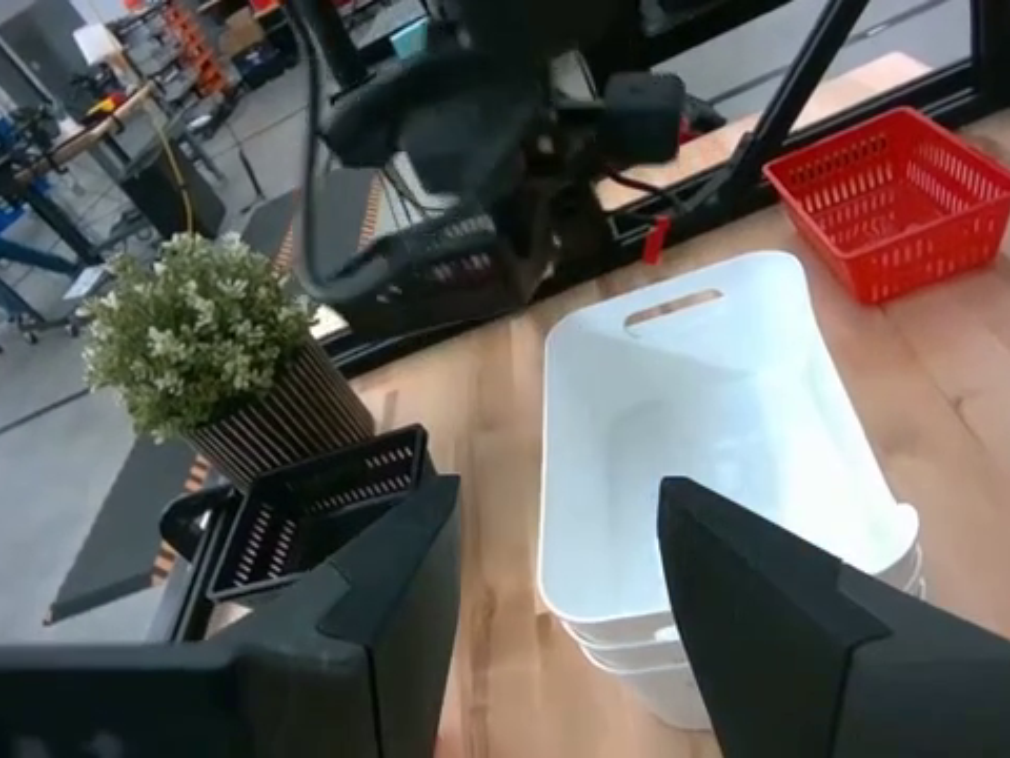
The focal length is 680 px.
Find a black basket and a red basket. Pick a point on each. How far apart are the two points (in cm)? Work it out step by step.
Black basket: at (318, 502), depth ~ 54.3 cm
Red basket: at (899, 198), depth ~ 52.9 cm
Gap in the image plane ~ 51.6 cm
Depth gap = 54.3 - 52.9 = 1.4 cm
Distance = sqrt(gap in the image plane**2 + depth gap**2) = sqrt(51.6**2 + 1.4**2) = 51.6 cm
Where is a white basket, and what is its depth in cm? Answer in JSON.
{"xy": [693, 392], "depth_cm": 42.6}
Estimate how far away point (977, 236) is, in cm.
42.6
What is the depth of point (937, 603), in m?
0.319
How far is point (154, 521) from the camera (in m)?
2.347
